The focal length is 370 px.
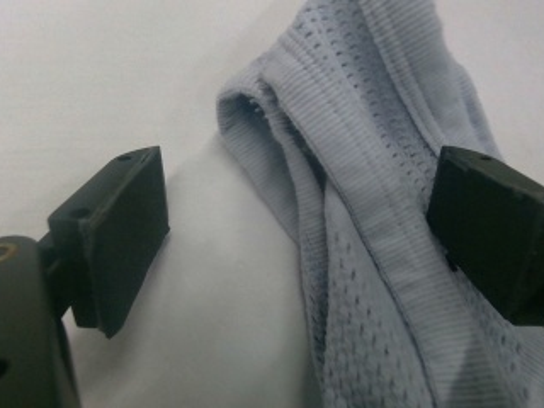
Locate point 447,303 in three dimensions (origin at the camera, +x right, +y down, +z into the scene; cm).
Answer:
(4.5, 2.5, 9.3)

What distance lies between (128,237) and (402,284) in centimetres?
6.7

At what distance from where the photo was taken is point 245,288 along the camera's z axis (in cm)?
10.3

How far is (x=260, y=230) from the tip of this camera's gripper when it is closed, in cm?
1.5

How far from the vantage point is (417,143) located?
10.3cm

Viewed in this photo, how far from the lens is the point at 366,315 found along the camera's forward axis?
0.09 metres

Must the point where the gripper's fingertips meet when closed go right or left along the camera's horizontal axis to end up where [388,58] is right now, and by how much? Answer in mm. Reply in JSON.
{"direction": "right", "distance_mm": 25}

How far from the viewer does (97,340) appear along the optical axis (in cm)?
9.2

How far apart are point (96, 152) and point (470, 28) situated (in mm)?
154

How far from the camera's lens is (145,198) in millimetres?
85

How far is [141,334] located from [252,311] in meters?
0.03

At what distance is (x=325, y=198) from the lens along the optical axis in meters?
0.10

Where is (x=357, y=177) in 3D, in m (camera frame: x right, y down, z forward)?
(0.022, -0.007, 0.094)

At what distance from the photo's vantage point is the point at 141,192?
0.274 feet

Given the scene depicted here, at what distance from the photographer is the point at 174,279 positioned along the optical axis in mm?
100

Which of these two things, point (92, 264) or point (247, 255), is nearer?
point (92, 264)

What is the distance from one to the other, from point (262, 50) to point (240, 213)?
6.1 cm

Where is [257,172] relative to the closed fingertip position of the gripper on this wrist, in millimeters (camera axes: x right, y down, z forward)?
(-9, -5, 1)

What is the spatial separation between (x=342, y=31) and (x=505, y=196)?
56 mm

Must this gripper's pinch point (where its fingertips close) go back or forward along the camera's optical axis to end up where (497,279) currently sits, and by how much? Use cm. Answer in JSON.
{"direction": "back", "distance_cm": 2.5}

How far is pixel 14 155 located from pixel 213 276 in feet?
0.21

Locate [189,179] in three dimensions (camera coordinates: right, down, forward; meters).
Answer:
(-0.024, -0.007, 0.110)

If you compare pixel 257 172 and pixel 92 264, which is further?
pixel 257 172

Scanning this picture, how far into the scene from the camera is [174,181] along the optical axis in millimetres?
109

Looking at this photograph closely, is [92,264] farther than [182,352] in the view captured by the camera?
No
